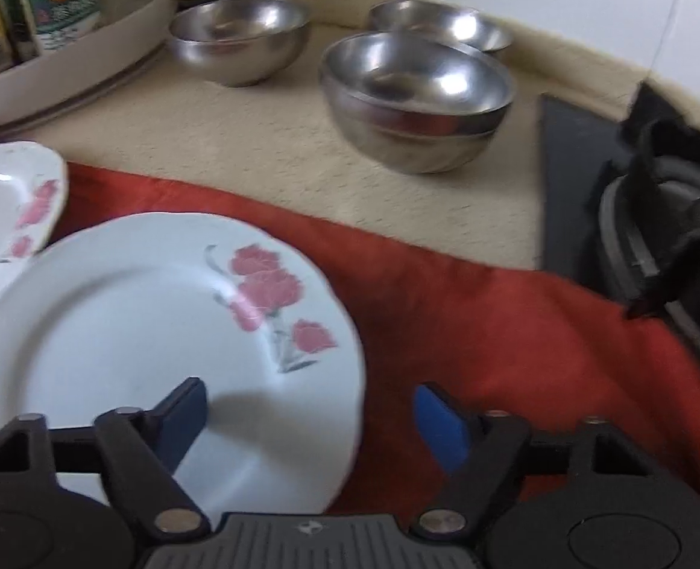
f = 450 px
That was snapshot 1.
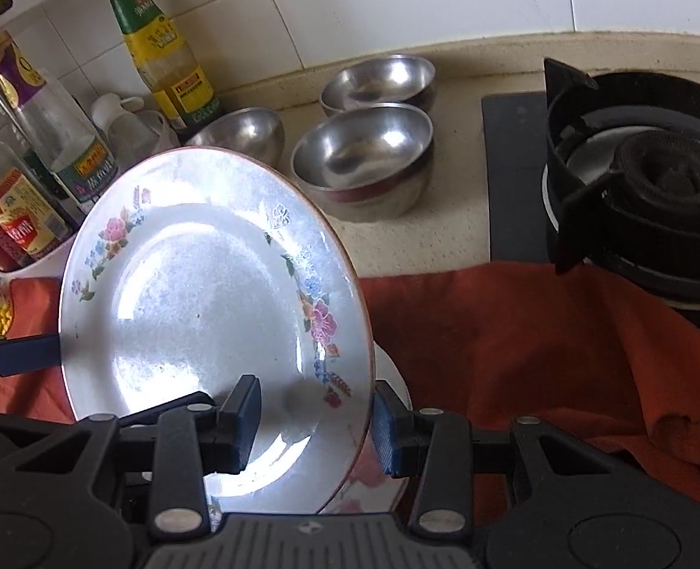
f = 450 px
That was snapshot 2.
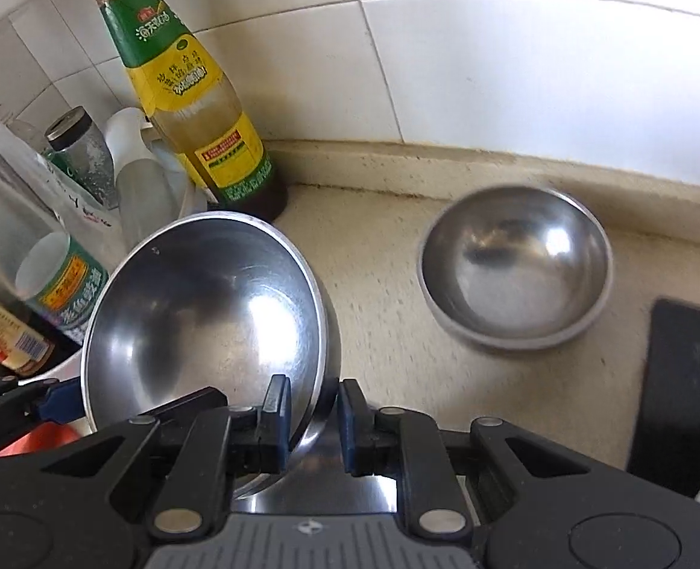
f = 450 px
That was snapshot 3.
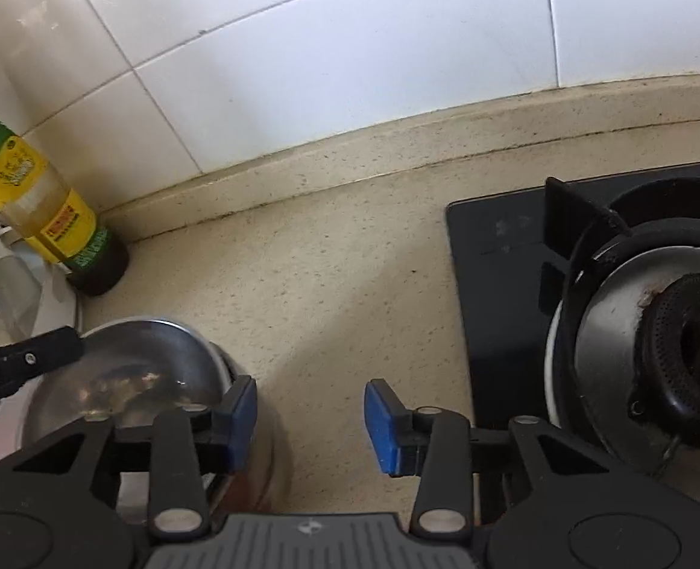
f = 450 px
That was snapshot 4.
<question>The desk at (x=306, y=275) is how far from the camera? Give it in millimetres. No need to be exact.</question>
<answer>337 mm</answer>
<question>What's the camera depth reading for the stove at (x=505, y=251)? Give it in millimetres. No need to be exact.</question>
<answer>287 mm</answer>
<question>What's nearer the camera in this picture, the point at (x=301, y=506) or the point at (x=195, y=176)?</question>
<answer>the point at (x=301, y=506)</answer>
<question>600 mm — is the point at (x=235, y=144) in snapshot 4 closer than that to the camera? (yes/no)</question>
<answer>yes</answer>
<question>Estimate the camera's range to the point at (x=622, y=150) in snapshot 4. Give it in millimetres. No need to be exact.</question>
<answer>311 mm</answer>
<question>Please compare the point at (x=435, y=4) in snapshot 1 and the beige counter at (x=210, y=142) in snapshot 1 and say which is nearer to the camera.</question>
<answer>the beige counter at (x=210, y=142) in snapshot 1</answer>
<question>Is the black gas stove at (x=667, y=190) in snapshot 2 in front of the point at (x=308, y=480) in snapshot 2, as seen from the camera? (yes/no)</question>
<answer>no</answer>
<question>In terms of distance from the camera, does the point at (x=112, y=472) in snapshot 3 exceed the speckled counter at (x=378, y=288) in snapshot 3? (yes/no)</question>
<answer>no</answer>
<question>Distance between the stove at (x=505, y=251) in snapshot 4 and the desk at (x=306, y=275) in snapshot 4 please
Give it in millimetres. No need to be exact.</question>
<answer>147 mm</answer>
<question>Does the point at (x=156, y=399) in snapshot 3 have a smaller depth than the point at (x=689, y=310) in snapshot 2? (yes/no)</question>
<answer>yes</answer>
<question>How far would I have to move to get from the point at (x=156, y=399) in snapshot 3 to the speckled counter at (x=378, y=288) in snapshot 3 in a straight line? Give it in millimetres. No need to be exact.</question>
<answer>187 mm</answer>
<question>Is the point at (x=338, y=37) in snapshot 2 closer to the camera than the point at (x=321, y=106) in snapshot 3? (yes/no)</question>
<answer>no</answer>
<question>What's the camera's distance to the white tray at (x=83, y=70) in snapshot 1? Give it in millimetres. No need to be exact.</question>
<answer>274 mm</answer>
